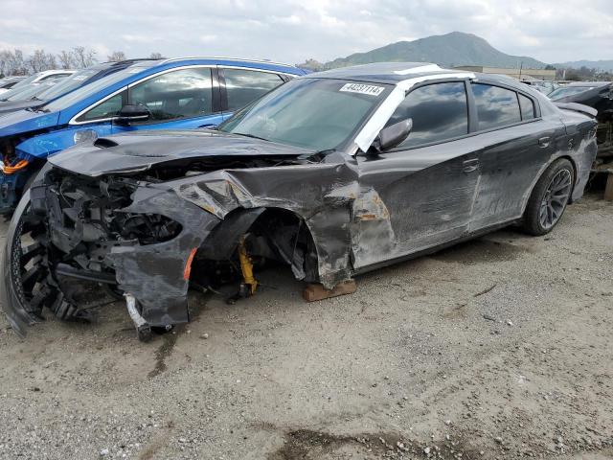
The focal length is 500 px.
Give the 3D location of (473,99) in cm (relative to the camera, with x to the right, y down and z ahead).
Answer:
(145, -114, 435)

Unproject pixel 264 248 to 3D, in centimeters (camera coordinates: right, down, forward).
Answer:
(-30, 13, 355)

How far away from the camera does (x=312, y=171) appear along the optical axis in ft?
10.7

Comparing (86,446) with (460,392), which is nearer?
(86,446)

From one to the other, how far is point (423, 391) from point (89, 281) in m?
2.07

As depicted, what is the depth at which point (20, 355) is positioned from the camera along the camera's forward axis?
305 centimetres

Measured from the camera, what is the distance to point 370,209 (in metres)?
3.54

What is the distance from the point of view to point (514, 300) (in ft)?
12.8

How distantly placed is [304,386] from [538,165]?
135 inches

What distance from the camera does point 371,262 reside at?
3.71 m

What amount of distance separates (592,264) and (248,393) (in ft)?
11.8

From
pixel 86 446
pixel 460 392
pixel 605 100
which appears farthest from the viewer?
pixel 605 100

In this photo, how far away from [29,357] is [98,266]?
67 centimetres

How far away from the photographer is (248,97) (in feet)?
21.1

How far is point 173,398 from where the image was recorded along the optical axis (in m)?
2.66

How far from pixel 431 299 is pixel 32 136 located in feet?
15.1

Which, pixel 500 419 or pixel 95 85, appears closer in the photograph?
pixel 500 419

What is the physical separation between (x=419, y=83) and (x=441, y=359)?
7.10 ft

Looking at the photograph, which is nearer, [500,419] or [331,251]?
[500,419]

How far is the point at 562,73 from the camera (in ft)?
201

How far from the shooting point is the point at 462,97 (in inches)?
168

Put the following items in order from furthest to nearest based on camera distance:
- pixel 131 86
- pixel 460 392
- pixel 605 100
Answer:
pixel 605 100, pixel 131 86, pixel 460 392

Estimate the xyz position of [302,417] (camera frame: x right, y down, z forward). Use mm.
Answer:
(-22, 949, 2535)
